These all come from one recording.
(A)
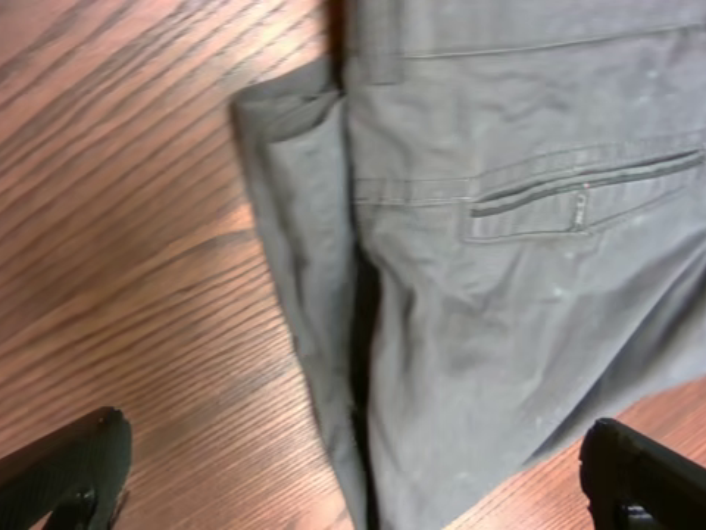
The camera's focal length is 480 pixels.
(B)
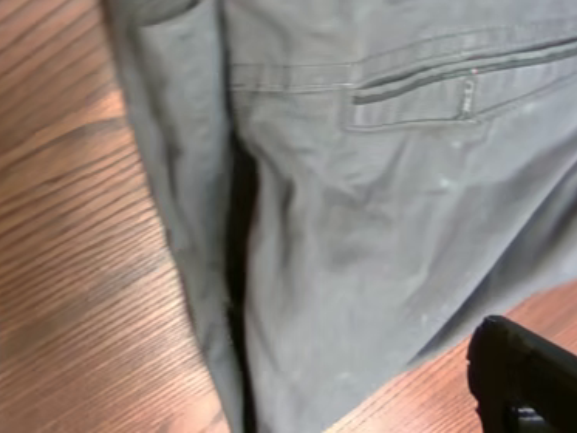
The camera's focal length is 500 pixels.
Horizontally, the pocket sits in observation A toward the right.
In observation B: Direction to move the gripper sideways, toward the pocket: right.
